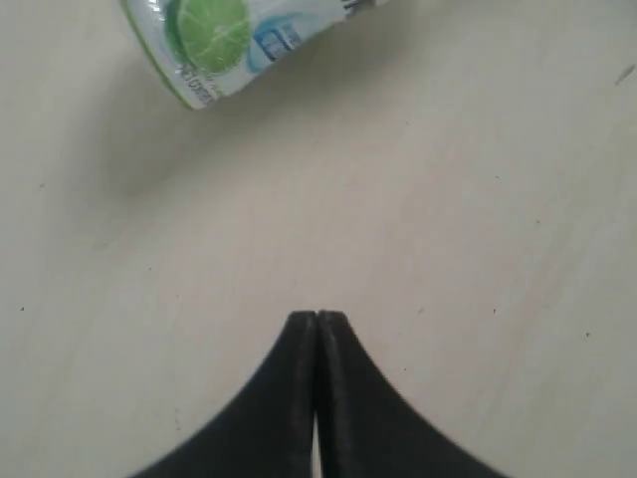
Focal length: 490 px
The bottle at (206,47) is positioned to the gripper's left.
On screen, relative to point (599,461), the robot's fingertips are higher.
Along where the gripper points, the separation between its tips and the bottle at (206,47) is 12.5 centimeters.
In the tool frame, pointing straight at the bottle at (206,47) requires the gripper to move up.
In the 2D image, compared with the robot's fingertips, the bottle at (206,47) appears higher.
